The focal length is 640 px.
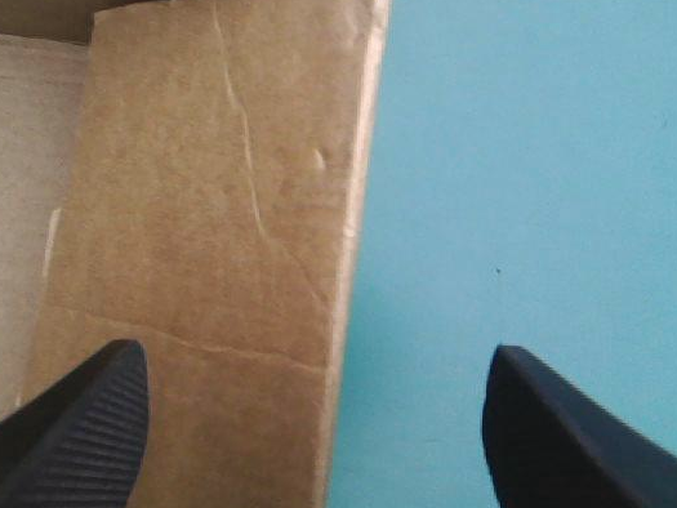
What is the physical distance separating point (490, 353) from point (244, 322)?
0.461 ft

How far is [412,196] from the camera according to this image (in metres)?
0.242

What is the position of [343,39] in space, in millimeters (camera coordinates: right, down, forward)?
(1, -41, 119)

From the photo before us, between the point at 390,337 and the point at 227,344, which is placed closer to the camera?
the point at 227,344

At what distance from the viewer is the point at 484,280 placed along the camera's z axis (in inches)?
9.57

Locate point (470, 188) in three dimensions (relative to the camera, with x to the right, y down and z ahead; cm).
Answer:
(5.0, -2.5, 24.4)

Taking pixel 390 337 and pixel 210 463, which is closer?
pixel 210 463

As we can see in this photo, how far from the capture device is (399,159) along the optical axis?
0.795 feet

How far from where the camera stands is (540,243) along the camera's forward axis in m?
0.246

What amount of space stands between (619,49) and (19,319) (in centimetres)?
24.6

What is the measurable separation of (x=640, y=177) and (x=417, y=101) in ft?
0.298

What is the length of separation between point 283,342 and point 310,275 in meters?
0.014

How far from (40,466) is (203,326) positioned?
5.5 cm

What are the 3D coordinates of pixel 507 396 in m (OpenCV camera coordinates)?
(0.029, 0.024, 0.113)

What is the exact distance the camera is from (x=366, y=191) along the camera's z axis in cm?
24.1

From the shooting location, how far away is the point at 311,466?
11.6cm

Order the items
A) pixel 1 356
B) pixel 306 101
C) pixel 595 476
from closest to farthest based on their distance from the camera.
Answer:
pixel 595 476
pixel 306 101
pixel 1 356

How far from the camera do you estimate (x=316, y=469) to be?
11.6cm

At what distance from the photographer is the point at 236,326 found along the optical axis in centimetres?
12.6

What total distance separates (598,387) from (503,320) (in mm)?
43

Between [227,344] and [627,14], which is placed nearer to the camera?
[227,344]

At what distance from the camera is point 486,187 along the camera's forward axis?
0.245 meters

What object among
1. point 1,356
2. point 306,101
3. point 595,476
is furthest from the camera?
point 1,356
